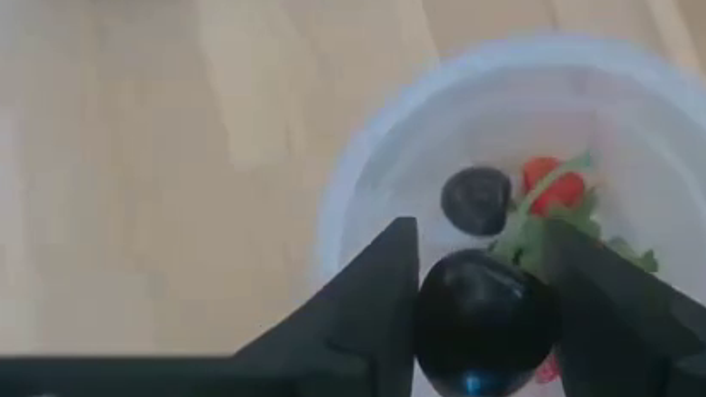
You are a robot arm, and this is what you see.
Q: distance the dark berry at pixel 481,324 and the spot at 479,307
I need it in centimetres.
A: 0.3 centimeters.
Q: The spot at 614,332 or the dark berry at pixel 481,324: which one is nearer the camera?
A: The spot at 614,332.
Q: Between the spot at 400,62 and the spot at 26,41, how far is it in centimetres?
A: 15.8 centimeters.
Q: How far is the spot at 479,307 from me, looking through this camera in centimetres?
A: 9.5 centimeters.
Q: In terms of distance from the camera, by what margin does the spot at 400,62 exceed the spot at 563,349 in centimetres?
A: 11.9 centimeters.
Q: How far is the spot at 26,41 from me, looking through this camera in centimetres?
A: 24.5 centimeters.
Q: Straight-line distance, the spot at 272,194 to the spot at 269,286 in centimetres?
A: 3.4 centimeters.
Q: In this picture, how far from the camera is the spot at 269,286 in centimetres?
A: 21.2 centimeters.
